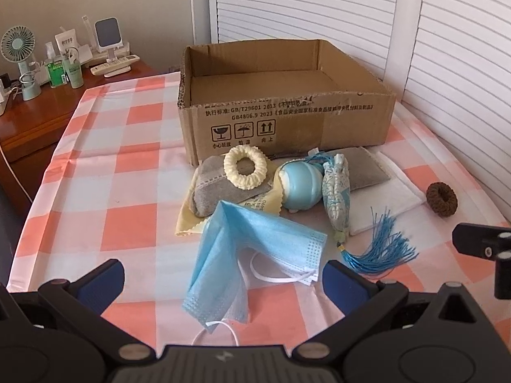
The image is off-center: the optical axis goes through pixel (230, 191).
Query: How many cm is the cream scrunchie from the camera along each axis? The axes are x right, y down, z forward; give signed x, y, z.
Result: (2.8, -1.0, 28.4)
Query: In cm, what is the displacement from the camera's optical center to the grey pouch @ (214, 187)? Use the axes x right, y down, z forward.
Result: (-0.8, -0.3, 29.4)
